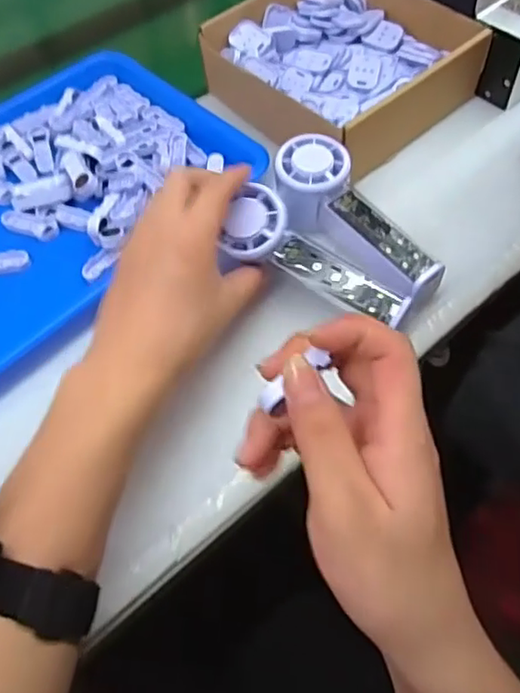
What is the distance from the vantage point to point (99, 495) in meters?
0.315

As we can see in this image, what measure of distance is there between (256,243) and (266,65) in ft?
0.694

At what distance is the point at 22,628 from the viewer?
0.291 metres

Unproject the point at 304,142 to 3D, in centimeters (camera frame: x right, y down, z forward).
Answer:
(3.5, -16.2, 44.9)

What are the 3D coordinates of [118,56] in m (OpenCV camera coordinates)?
(-0.143, -0.293, 0.557)

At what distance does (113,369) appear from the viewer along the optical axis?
33.1 centimetres

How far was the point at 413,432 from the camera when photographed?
265mm

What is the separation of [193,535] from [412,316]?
205 mm

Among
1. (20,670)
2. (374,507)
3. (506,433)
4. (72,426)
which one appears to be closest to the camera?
(374,507)

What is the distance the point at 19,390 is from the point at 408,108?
1.237 feet

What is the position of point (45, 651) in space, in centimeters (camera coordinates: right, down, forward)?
(-9.6, 13.2, 29.6)

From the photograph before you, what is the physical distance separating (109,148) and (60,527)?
33.7 cm

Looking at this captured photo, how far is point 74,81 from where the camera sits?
22.35 inches

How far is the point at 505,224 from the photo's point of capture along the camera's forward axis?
46.8cm

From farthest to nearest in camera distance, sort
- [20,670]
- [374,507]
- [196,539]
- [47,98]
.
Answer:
1. [47,98]
2. [196,539]
3. [20,670]
4. [374,507]

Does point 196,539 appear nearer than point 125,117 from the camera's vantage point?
Yes

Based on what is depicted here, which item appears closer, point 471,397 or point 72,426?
point 72,426

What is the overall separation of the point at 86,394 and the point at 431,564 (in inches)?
7.31

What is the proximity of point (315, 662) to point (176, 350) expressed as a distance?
0.257 m

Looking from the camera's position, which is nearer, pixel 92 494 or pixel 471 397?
pixel 92 494

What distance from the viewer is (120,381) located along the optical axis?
1.072 feet

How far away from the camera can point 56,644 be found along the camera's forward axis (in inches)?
11.83

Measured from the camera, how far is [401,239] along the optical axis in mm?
422
